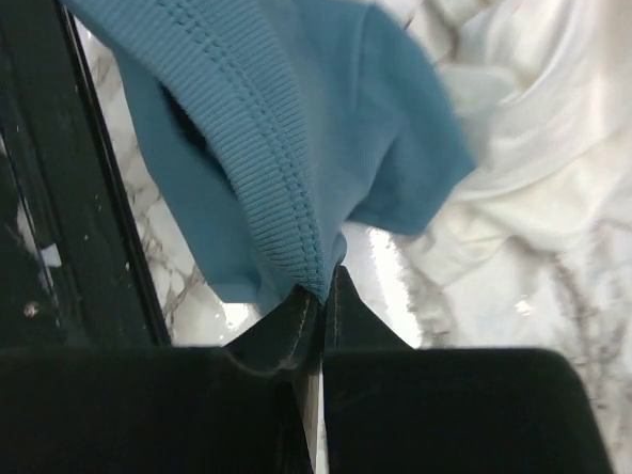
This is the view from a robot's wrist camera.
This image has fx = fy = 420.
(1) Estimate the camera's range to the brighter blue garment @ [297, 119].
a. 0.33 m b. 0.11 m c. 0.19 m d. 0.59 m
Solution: b
